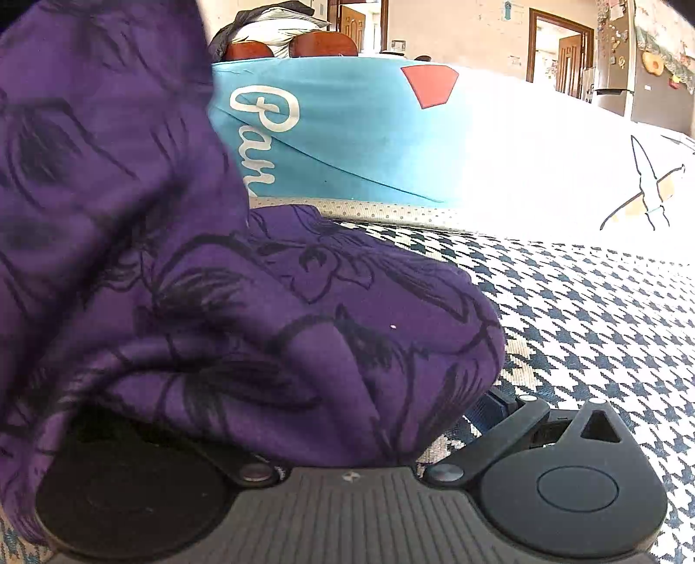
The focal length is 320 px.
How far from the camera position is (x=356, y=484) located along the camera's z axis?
5.7 cm

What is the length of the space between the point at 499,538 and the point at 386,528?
20 millimetres

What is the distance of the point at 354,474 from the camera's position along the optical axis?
61 millimetres

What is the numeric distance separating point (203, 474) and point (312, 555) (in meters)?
0.030

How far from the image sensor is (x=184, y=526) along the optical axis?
0.041 metres

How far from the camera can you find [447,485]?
0.056 metres

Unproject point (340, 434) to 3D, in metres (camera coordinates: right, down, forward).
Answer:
(-0.002, 0.032, 0.073)

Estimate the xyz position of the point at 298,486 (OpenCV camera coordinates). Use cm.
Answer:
(-1.0, 3.7, 5.7)

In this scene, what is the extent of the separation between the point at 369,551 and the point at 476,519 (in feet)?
0.065

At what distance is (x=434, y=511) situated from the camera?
48 millimetres

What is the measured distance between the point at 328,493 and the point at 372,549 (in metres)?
0.017

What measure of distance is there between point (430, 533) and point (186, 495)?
1.80 inches

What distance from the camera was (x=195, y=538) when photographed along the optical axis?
39 mm

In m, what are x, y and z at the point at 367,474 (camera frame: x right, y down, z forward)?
(0.004, 0.036, 0.061)

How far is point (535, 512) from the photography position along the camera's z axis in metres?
0.042

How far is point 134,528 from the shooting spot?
3.6 cm

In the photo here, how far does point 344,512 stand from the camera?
1.95 inches

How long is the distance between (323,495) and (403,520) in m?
0.016
